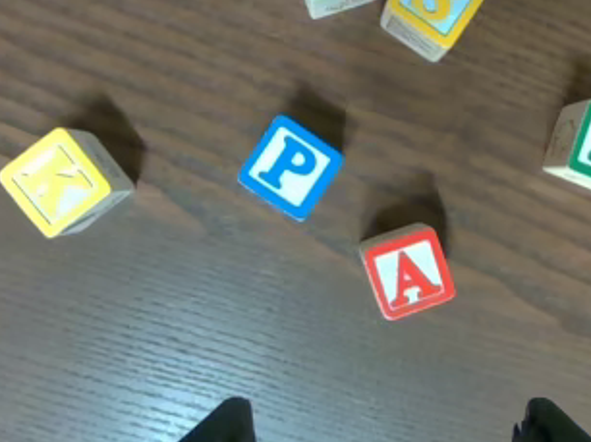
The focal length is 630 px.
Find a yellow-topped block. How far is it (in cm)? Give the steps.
Pixel: (64, 182)
Edge pixels: (25, 212), (105, 151)
Size in the image = √((105 − 25)² + (212 − 151)²) = 101 px
True size ≈ 3.6 cm
Distance = focal length × true size / size in the image = 630 × 3.6 / 101 = 22.5 cm
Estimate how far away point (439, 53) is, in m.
0.250
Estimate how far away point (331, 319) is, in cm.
27.1
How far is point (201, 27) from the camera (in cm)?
26.0
